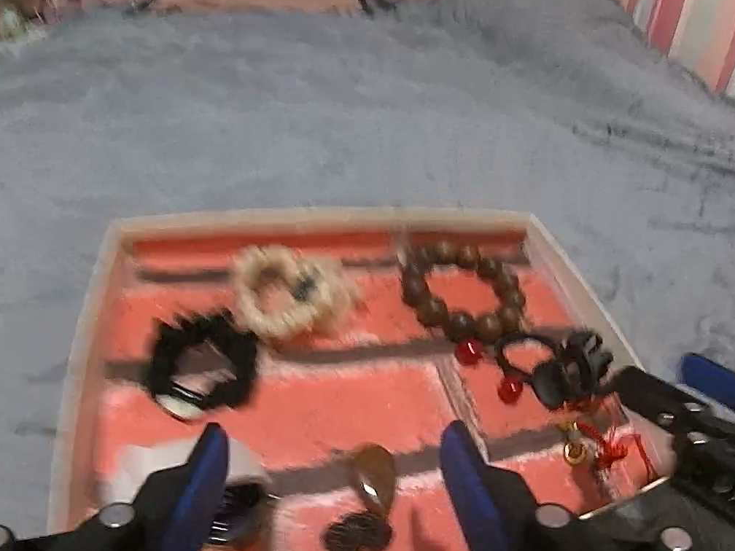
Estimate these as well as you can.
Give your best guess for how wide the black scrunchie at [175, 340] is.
6 centimeters.
